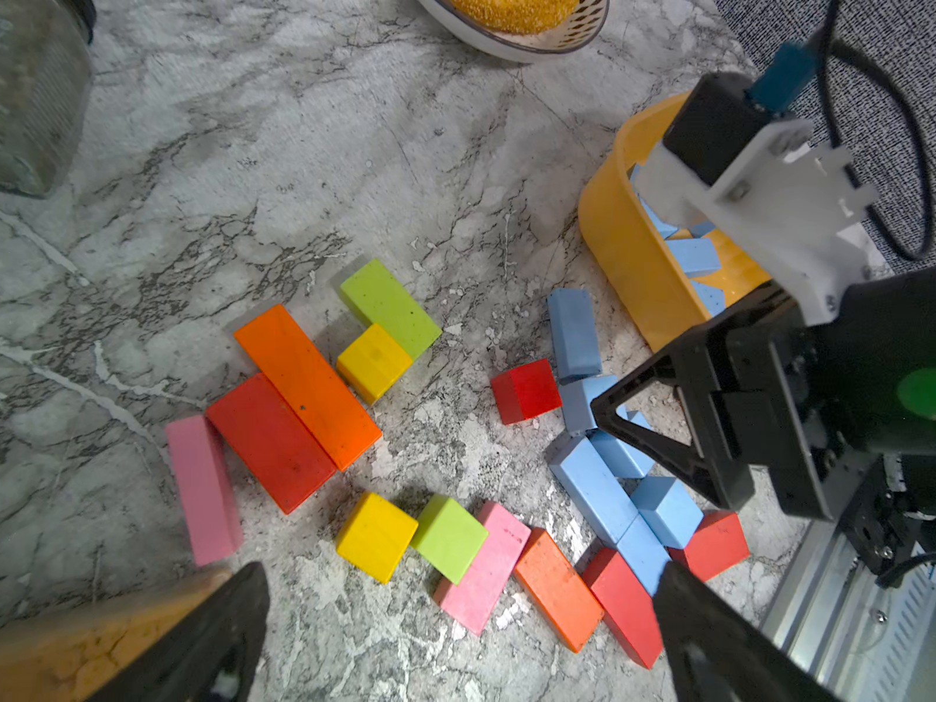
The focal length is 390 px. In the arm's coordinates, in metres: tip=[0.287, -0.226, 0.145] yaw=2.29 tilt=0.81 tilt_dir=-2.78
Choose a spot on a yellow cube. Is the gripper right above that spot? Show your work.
Yellow cube: at (378, 530)
Where the gripper would land: (380, 530)
Offset right in the picture ≈ -0.001 m
Offset up in the picture ≈ 0.000 m
Picture right, in the arm's axes = (cos(yaw), sin(yaw)) = (cos(2.29), sin(2.29)) = (-0.659, 0.752)
Picture up, in the arm's axes = (-sin(yaw), cos(yaw)) = (-0.752, -0.659)
Move = offset right · picture right + offset up · picture up = -0.001 · (-0.659, 0.752) + 0.000 · (-0.752, -0.659) = (0.001, -0.001) m
Target = tip + move = (0.287, -0.226) + (0.001, -0.001) = (0.288, -0.227) m
Distance to move = √(0.001² + (-0.001)²) = 0.001 m
Lined up (within 0.02 m)? 0.001 < 0.02, so yes
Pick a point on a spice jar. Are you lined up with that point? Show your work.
Spice jar: at (4, 83)
Where the gripper would land: (380, 530)
Offset right in the picture ≈ -0.172 m
Offset up in the picture ≈ 0.174 m
Picture right, in the arm's axes = (cos(yaw), sin(yaw)) = (cos(2.29), sin(2.29)) = (-0.659, 0.752)
Picture up, in the arm's axes = (-sin(yaw), cos(yaw)) = (-0.752, -0.659)
Move = offset right · picture right + offset up · picture up = -0.172 · (-0.659, 0.752) + 0.174 · (-0.752, -0.659) = (-0.018, -0.244) m
Target = tip + move = (0.287, -0.226) + (-0.018, -0.244) = (0.269, -0.470) m
Distance to move = √((-0.018)² + (-0.244)²) = 0.245 m
Lined up (within 0.02 m)? 0.245 ≥ 0.02, so no
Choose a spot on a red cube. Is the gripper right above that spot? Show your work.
Red cube: at (526, 391)
Where the gripper would land: (380, 530)
Offset right in the picture ≈ 0.082 m
Offset up in the picture ≈ 0.068 m
Picture right, in the arm's axes = (cos(yaw), sin(yaw)) = (cos(2.29), sin(2.29)) = (-0.659, 0.752)
Picture up, in the arm's axes = (-sin(yaw), cos(yaw)) = (-0.752, -0.659)
Move = offset right · picture right + offset up · picture up = 0.082 · (-0.659, 0.752) + 0.068 · (-0.752, -0.659) = (-0.105, 0.017) m
Target = tip + move = (0.287, -0.226) + (-0.105, 0.017) = (0.182, -0.209) m
Distance to move = √((-0.105)² + 0.017²) = 0.106 m
Lined up (within 0.02 m)? 0.106 ≥ 0.02, so no
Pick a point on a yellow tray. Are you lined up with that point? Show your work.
Yellow tray: at (659, 298)
Where the gripper would land: (380, 530)
Offset right in the picture ≈ 0.185 m
Offset up in the picture ≈ 0.134 m
Picture right, in the arm's axes = (cos(yaw), sin(yaw)) = (cos(2.29), sin(2.29)) = (-0.659, 0.752)
Picture up, in the arm's axes = (-sin(yaw), cos(yaw)) = (-0.752, -0.659)
Move = offset right · picture right + offset up · picture up = 0.185 · (-0.659, 0.752) + 0.134 · (-0.752, -0.659) = (-0.223, 0.051) m
Target = tip + move = (0.287, -0.226) + (-0.223, 0.051) = (0.064, -0.175) m
Distance to move = √((-0.223)² + 0.051²) = 0.229 m
Lined up (within 0.02 m)? 0.229 ≥ 0.02, so no
